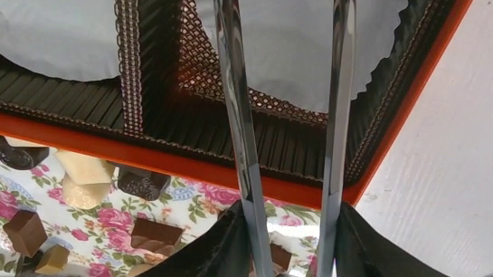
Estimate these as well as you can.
### To push the brown block at (23, 228) off the nearer of the photo's left and right edges, which side of it do I poke, right or left?
Right

### If the brown block at (23, 228) were slid sideways to the nearer side edge of the photo, which edge would it reach, left or right?
Left

